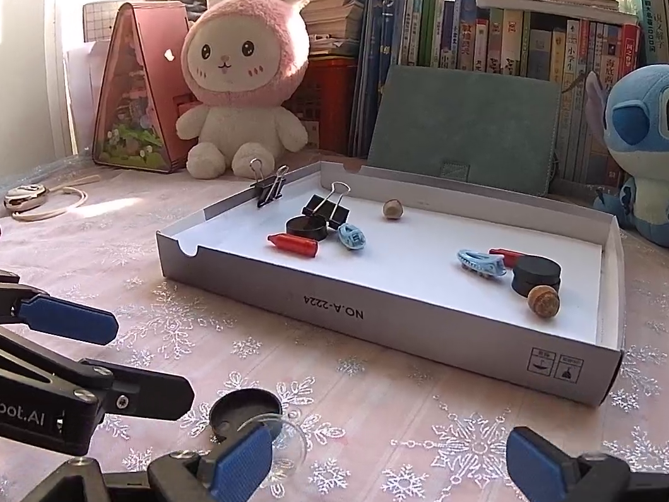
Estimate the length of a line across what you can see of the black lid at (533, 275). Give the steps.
True span ≈ 3.2 cm
Edges: (513, 275), (560, 275)
Span in the image = 560 - 513 = 47 px
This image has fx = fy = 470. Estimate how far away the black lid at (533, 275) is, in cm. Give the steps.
Depth = focal length × true span / span in the image = 470 × 3.2 / 47 = 32.0 cm
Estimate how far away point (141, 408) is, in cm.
16.3
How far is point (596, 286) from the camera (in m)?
0.325
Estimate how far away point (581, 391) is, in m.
0.217
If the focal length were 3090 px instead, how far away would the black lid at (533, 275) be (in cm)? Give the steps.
Depth = focal length × true span / span in the image = 3090 × 3.2 / 47 = 210.4 cm
